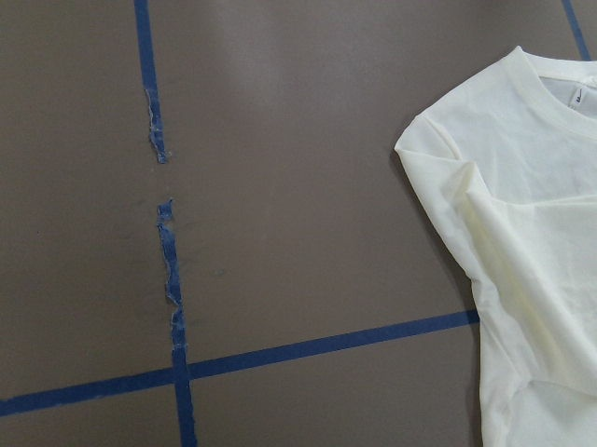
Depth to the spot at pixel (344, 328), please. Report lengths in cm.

The depth is 30.2 centimetres.

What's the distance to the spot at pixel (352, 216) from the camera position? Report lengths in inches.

It's about 12.7 inches away.

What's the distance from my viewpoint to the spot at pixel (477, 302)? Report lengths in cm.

That's 32.2 centimetres.

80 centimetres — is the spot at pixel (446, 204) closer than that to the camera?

yes

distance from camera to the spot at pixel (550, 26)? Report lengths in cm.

I'd say 40.8 centimetres.

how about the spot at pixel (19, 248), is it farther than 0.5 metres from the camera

no

